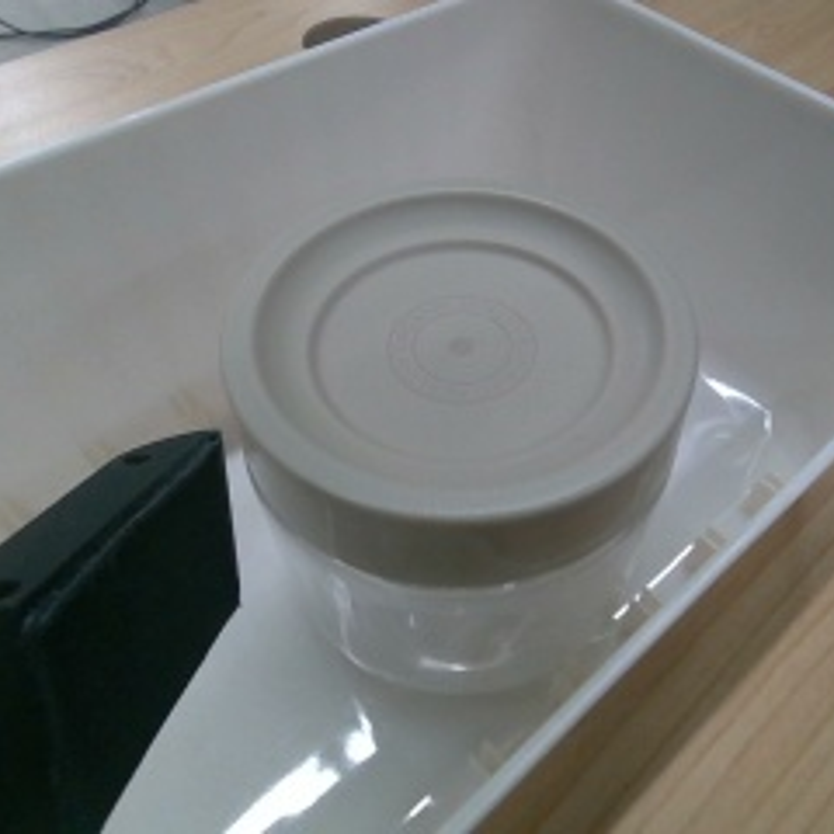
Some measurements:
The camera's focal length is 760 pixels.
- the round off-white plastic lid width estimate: 7.5cm
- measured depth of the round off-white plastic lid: 12.6cm
